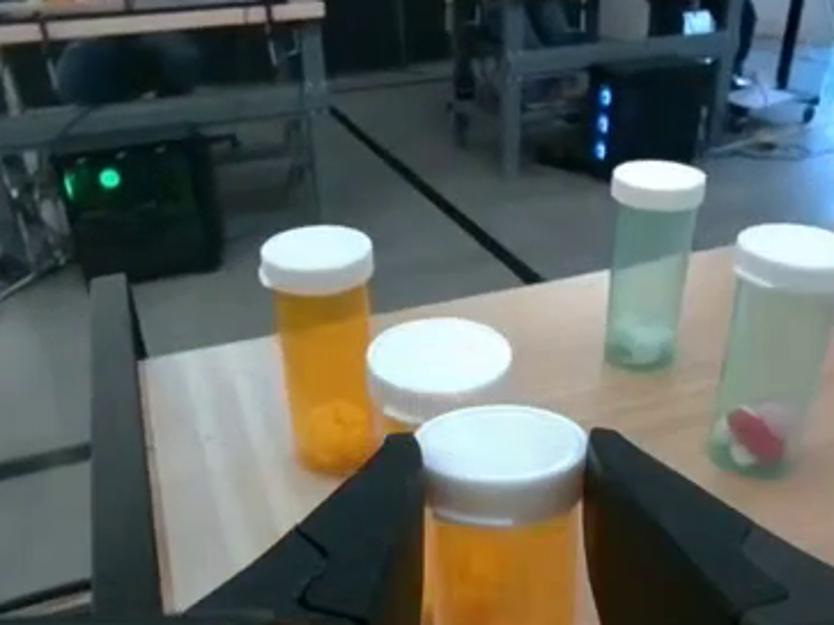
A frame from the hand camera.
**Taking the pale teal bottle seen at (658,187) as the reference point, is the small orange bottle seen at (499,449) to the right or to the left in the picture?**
left

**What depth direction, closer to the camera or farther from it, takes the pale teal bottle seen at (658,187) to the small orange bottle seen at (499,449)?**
closer

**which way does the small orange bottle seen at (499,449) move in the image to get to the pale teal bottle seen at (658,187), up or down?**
up

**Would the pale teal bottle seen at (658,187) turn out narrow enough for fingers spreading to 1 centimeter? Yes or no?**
No.

